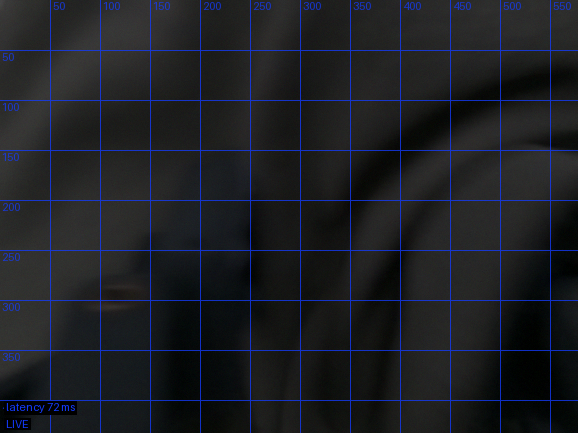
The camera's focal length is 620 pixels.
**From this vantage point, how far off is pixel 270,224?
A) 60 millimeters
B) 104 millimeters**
B

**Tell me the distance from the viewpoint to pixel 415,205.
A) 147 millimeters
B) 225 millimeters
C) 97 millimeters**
C

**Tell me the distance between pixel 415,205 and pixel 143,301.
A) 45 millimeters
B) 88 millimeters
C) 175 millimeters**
A

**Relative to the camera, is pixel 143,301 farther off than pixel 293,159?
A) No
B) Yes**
A

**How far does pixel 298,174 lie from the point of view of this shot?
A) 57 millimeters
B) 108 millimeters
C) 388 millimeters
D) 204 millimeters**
B

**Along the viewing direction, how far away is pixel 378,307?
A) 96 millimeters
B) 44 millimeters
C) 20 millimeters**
A

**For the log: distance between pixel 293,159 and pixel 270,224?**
13 millimeters

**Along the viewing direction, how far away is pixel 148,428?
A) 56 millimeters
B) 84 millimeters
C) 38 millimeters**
A

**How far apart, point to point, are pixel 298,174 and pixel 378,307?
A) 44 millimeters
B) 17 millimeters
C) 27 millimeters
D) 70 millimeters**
C

